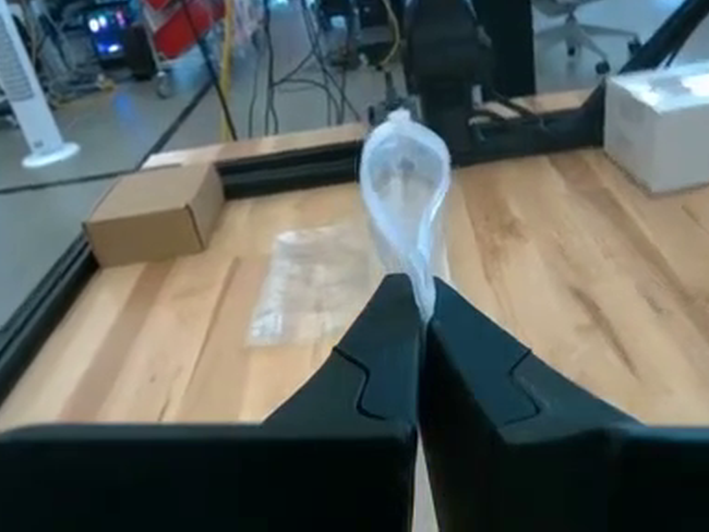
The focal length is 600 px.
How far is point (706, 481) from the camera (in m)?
0.04
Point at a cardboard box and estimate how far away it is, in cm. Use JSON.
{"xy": [154, 218], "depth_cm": 55.4}
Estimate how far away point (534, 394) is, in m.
0.06
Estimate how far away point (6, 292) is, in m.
2.02
